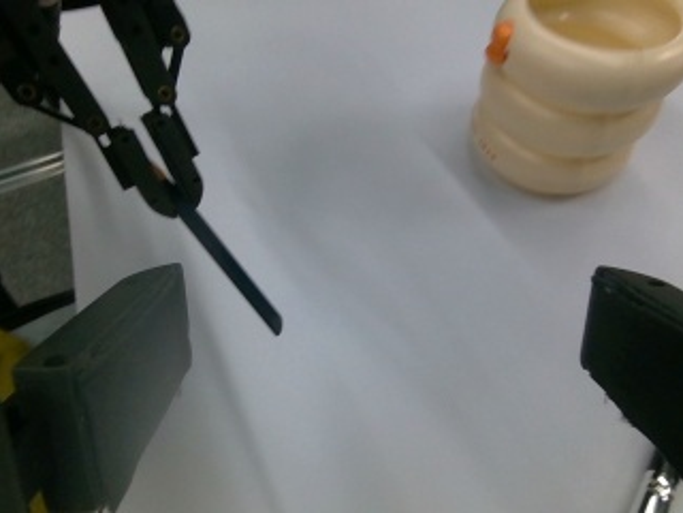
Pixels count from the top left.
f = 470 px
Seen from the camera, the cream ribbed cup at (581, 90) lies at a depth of twenty-three centimetres.
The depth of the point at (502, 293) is twenty-six centimetres.
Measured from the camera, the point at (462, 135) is thirty-three centimetres away.
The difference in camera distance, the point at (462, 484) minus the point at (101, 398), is fourteen centimetres.
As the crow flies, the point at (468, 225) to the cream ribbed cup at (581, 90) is ten centimetres.
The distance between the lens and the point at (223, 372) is twenty-four centimetres.
